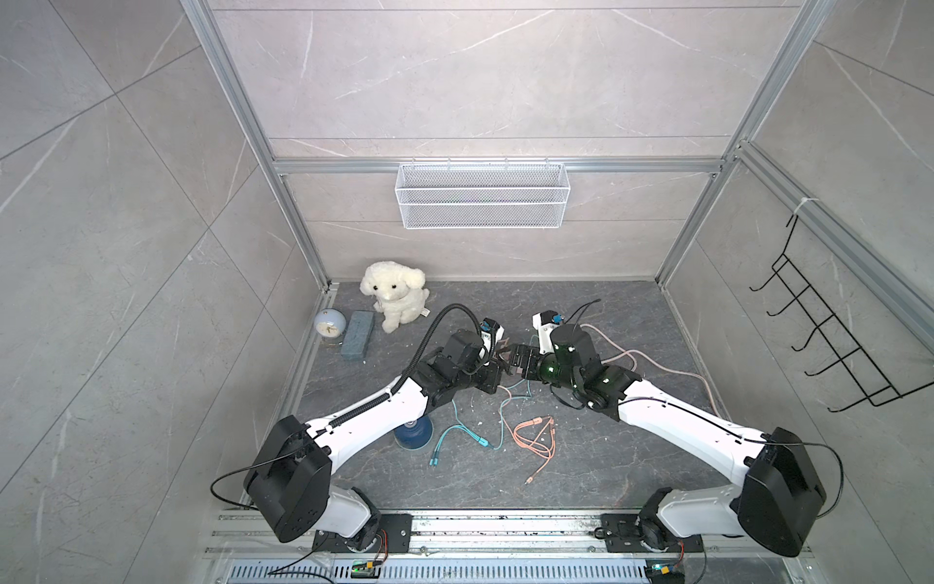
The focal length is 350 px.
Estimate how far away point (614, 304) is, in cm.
116.8
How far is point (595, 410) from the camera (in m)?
0.59
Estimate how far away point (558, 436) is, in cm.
88.9
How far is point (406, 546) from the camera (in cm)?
73.4
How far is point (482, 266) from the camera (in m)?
1.23
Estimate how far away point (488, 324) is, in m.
0.73
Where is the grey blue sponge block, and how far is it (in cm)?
(360, 327), 106.7 cm
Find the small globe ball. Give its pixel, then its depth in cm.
(330, 323), 102.2 cm
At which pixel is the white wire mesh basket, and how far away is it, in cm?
(433, 201), 95.6 cm
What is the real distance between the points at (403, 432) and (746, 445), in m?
0.62
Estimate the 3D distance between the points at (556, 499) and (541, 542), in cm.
9.3
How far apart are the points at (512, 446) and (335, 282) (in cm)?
83.0
